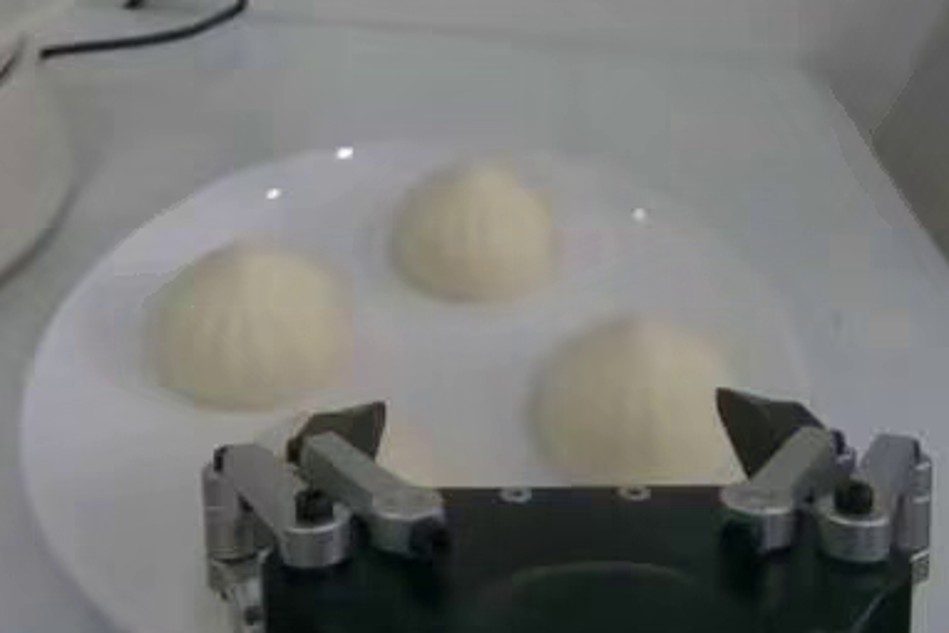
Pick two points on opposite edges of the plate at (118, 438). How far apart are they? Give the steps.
True size ≈ 32.2 cm
Opposite edges: (32, 512), (682, 211)
Size in the image = √((682 − 32)² + (512 − 211)²) = 716 px
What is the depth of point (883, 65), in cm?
67.3
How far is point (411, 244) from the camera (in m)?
0.426
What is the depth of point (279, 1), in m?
0.666
